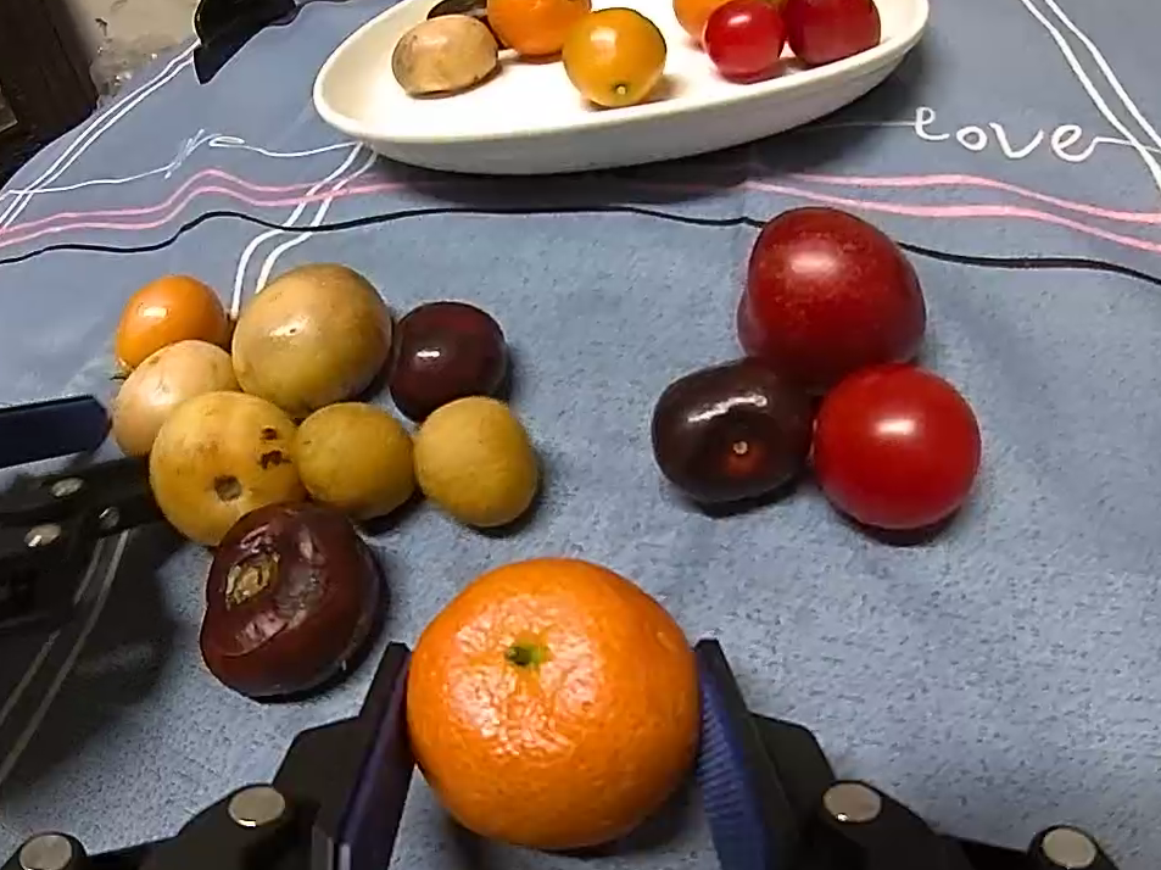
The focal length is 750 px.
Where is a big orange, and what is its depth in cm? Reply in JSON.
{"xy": [551, 691], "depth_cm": 9.6}
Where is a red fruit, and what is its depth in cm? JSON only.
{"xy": [896, 444], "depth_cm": 12.2}
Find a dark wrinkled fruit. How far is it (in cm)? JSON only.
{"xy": [294, 598], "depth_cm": 13.8}
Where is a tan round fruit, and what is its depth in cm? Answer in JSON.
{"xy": [225, 450], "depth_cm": 15.6}
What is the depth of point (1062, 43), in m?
0.23
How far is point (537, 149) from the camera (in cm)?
20.2
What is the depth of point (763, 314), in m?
0.14
